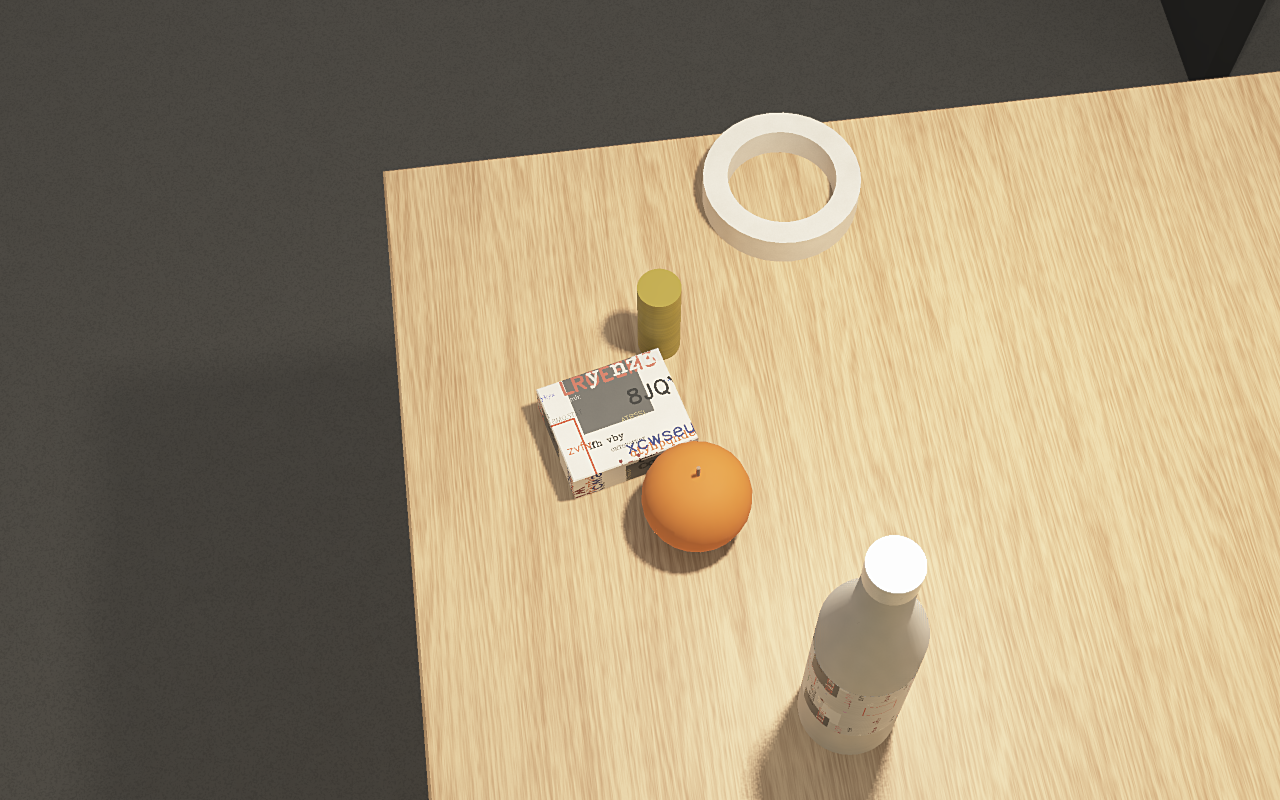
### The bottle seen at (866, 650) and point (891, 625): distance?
1.1 inches

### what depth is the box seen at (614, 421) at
42.2 inches

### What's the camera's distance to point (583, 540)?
41.9 inches

